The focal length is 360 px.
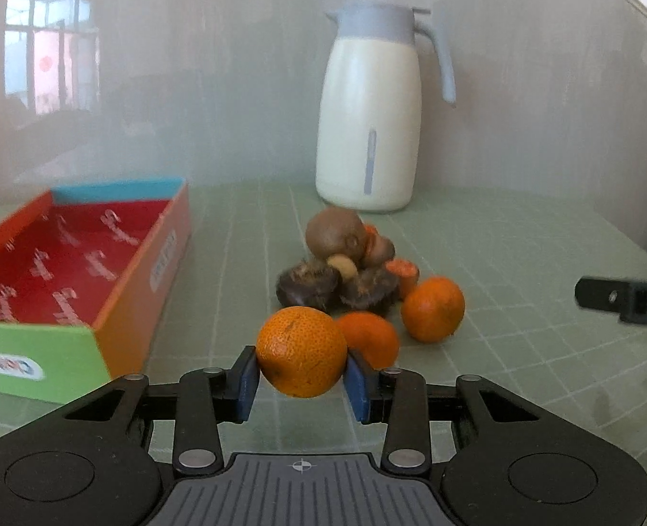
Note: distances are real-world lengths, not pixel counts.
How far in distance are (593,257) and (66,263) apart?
1.989 ft

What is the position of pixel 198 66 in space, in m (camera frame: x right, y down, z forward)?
(-0.172, -0.279, 0.429)

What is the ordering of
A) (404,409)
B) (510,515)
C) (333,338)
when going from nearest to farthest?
(510,515) → (404,409) → (333,338)

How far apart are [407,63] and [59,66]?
1.670ft

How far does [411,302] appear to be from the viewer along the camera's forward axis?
21.6 cm

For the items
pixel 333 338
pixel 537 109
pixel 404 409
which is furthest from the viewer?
pixel 537 109

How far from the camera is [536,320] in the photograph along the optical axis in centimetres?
25.3

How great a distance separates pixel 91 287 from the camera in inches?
9.67

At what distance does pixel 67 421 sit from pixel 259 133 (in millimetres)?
483

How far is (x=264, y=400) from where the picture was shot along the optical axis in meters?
0.176

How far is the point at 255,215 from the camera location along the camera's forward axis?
40.1 centimetres

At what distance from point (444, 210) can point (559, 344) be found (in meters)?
0.269

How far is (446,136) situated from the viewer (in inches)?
20.56

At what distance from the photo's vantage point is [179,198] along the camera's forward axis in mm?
283

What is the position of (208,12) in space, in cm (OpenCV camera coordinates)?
(-15.5, -35.4, 39.3)

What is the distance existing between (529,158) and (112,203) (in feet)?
2.144

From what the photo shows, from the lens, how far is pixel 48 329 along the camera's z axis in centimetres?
12.0

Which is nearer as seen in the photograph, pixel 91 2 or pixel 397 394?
pixel 397 394

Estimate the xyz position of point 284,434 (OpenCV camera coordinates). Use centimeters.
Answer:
(-1.8, 8.2, 15.7)

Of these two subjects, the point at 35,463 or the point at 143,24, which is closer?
the point at 35,463

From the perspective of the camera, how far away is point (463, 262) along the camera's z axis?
331 mm

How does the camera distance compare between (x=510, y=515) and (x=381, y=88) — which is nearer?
(x=510, y=515)

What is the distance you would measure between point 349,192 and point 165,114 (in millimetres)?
292
